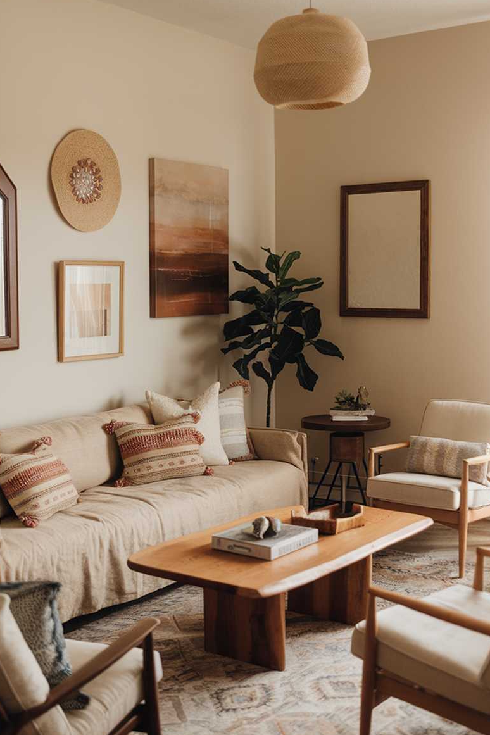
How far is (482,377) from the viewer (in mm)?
5618

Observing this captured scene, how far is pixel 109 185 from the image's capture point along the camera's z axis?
16.7ft

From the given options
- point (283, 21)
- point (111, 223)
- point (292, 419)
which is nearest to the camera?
point (283, 21)

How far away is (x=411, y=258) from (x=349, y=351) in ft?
2.55

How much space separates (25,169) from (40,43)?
663 millimetres

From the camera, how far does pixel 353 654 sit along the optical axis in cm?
278

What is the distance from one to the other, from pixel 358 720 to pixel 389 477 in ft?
6.71

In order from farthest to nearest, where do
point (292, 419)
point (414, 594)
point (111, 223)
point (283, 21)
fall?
point (292, 419)
point (111, 223)
point (414, 594)
point (283, 21)

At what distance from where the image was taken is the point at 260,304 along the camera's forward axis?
229 inches

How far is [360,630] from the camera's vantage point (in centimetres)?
277

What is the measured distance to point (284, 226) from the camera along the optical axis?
6.45 m

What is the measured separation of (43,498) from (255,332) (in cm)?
253

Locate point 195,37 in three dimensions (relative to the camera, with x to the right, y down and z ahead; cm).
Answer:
(-31, -208, 569)

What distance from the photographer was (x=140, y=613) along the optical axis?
4088 millimetres

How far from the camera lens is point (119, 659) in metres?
2.37

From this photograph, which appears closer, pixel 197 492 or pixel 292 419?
pixel 197 492

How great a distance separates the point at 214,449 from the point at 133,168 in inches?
67.2

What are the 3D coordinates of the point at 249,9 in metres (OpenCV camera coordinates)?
(0.02, -2.05, 5.20)

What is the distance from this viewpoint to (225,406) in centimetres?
538

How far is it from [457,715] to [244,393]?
3.33m

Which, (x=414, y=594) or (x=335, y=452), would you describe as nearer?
(x=414, y=594)

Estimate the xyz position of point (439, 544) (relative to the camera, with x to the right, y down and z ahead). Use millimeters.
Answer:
(1128, 1024, 5180)

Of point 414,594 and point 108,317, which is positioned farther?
point 108,317
